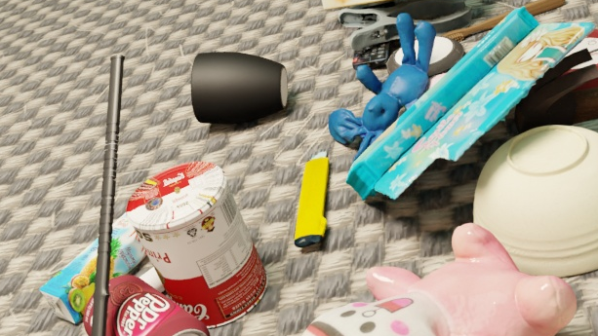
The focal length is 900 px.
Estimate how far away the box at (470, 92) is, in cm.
80.6
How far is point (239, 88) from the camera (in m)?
1.020
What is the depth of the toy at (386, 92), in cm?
93.8
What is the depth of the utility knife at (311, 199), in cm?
87.9
